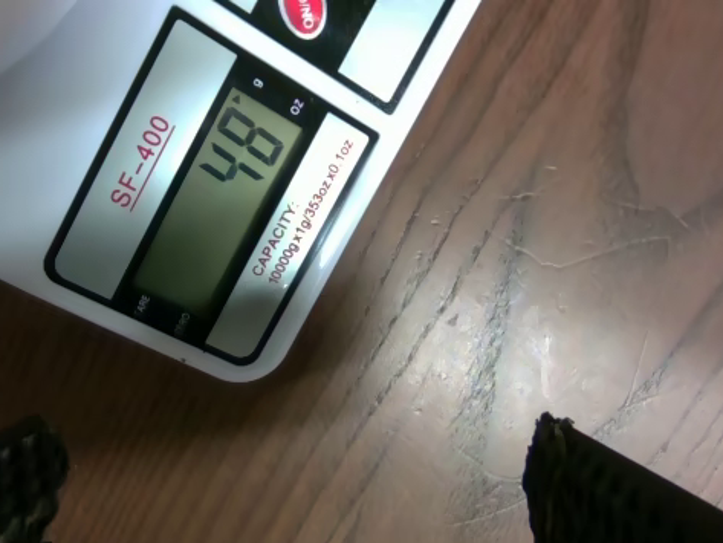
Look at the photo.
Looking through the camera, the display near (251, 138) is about 12.0 centimeters away.
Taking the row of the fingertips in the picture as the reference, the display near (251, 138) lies above it.
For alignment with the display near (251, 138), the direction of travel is left.
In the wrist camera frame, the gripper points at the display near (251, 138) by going up.
